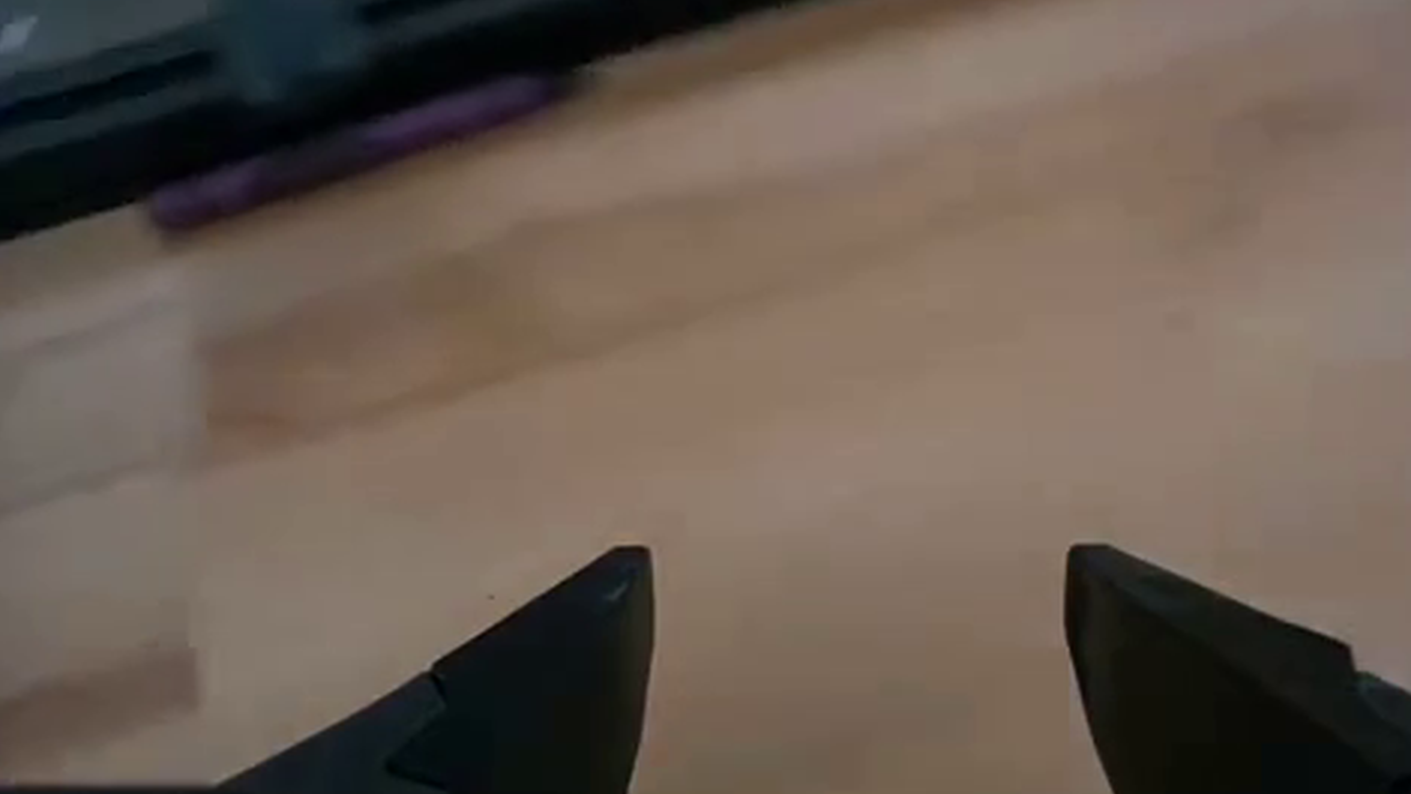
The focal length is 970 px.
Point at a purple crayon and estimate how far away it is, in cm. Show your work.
Pixel: (226, 193)
Opposite edges: (150, 217), (573, 76)
Size in the image = sqrt((573 - 150)^2 + (217 - 76)^2) = 446 px
Physical size: about 9.0 cm
Distance from the camera = focal length * physical size / size in the image = 970 * 9.0 / 446 = 19.6 cm
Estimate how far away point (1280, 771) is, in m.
0.069
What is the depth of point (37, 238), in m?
0.194
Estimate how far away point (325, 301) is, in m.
0.188
